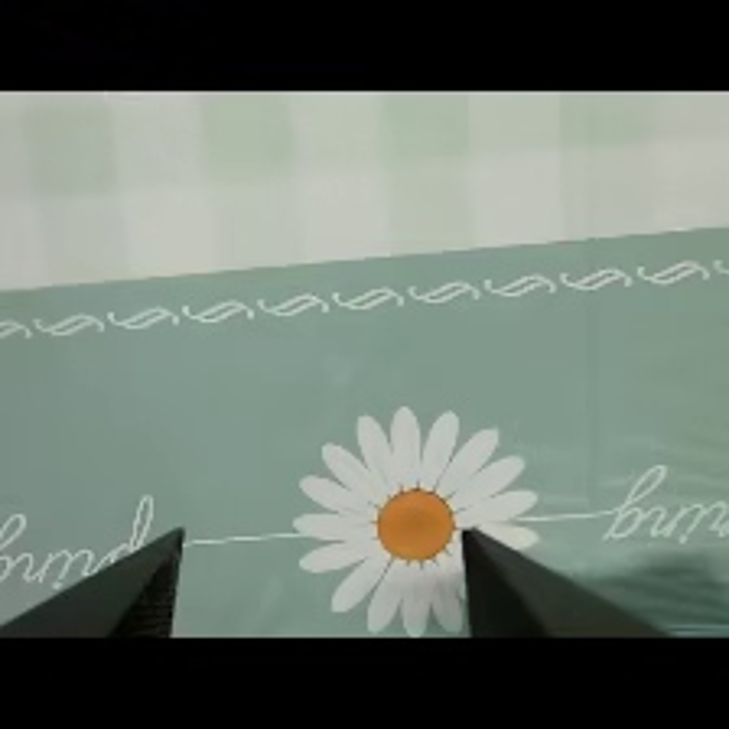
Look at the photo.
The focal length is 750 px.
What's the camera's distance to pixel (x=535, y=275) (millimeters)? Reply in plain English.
In this image, the depth of pixel (x=535, y=275) is roughly 371 millimeters.

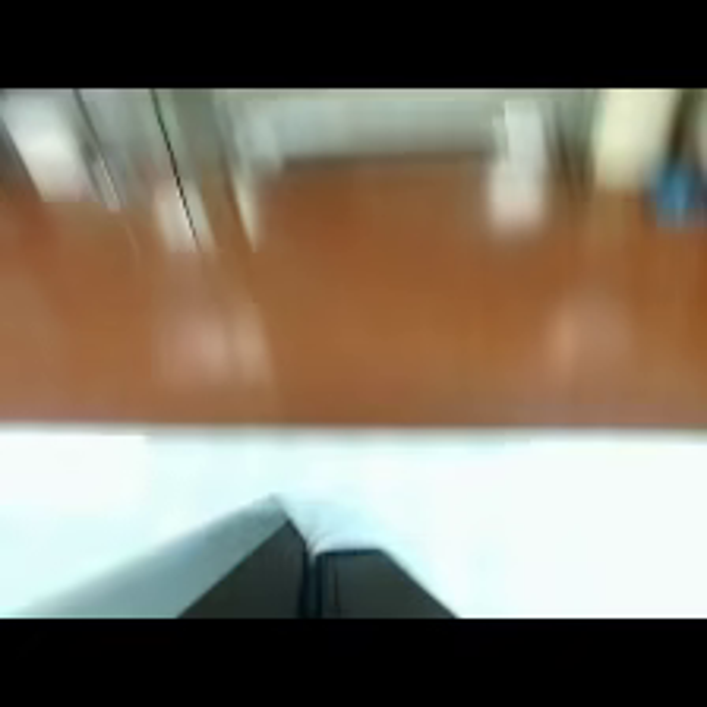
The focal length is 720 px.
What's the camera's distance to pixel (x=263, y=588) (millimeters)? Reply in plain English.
In this image, the depth of pixel (x=263, y=588) is roughly 143 millimeters.

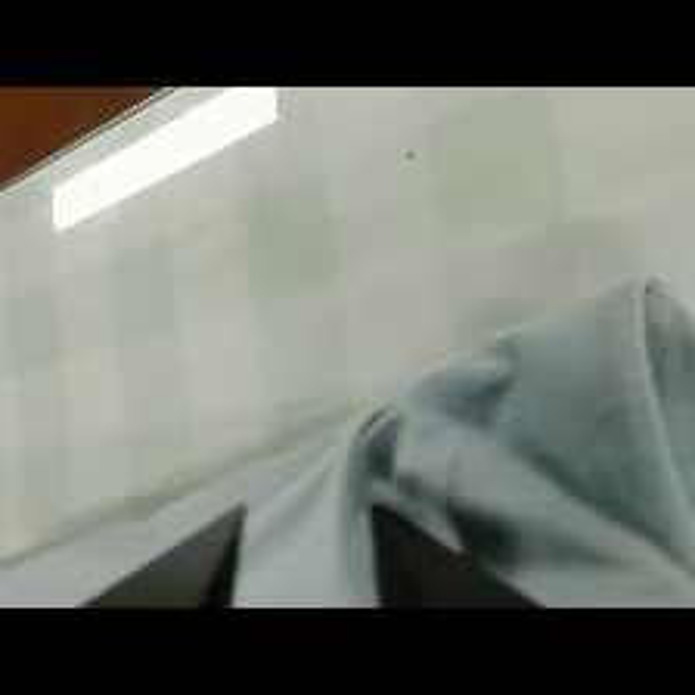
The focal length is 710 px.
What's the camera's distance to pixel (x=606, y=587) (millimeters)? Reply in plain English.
In this image, the depth of pixel (x=606, y=587) is roughly 209 millimeters.

